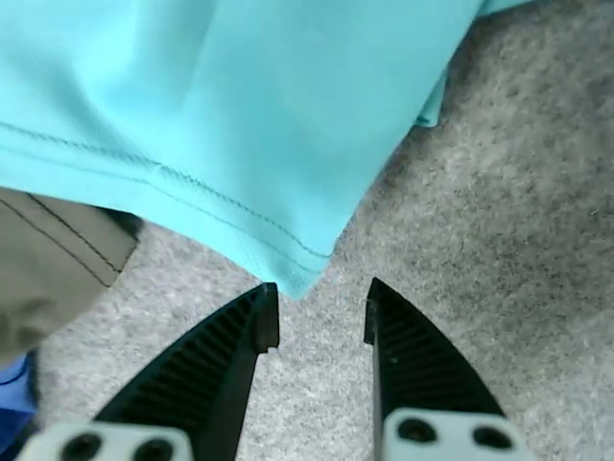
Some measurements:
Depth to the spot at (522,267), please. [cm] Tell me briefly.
Looks like 15.2 cm.
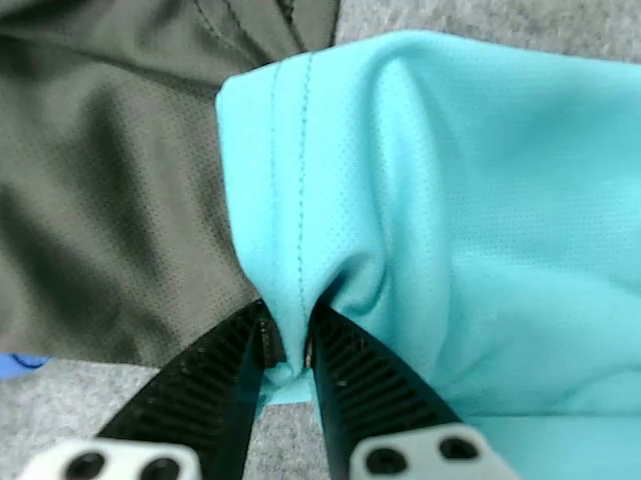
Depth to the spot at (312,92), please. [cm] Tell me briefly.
Looks like 10.2 cm.
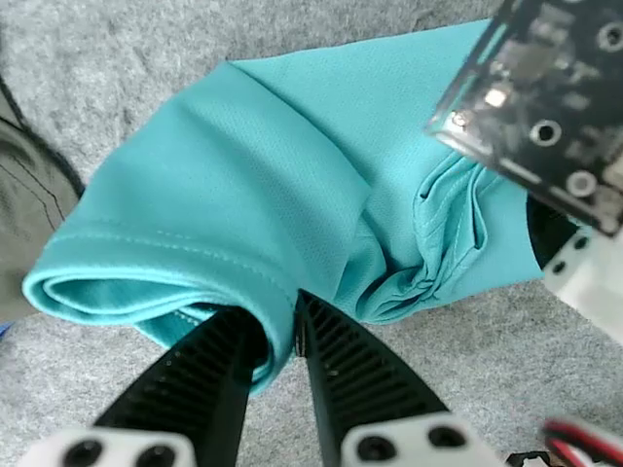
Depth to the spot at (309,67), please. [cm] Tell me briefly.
Looks like 18.6 cm.
